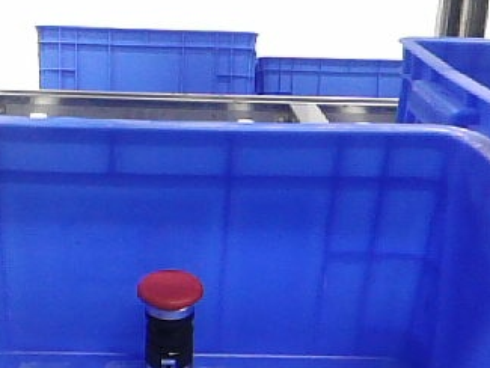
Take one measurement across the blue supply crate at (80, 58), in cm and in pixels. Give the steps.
Real span ~ 43.6 cm
Opposite edges: (40, 57), (254, 64)
Span in the image = sqrt((254 - 40)**2 + (64 - 57)**2) = 214 px
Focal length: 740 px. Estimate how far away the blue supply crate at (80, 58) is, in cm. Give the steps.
Distance = focal length * real span / span in the image = 740 * 43.6 / 214 = 150.8 cm
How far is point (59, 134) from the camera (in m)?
0.43
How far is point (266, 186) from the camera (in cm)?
44.7
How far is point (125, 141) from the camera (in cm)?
43.1
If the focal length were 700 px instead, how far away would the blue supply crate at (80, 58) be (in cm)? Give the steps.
Distance = focal length * real span / span in the image = 700 * 43.6 / 214 = 142.6 cm
